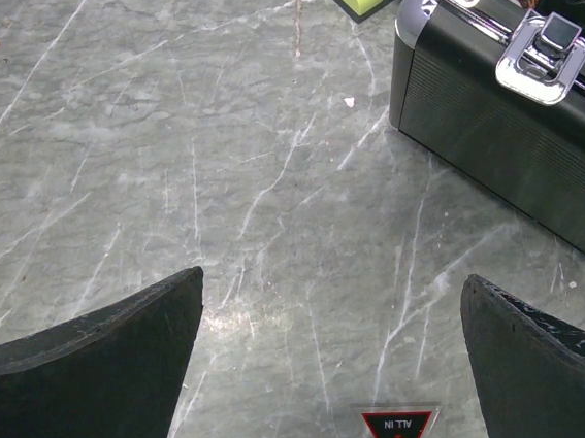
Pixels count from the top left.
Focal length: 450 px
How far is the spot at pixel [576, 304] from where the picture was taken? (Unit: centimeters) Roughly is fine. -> 36 cm
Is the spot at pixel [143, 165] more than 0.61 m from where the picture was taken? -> No
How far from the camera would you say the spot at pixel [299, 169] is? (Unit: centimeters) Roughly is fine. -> 39 cm
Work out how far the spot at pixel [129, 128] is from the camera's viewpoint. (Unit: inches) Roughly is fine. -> 16 in
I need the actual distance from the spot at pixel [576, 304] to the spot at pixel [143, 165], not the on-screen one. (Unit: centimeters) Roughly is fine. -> 39 cm
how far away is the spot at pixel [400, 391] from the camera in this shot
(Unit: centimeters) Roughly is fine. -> 34 cm
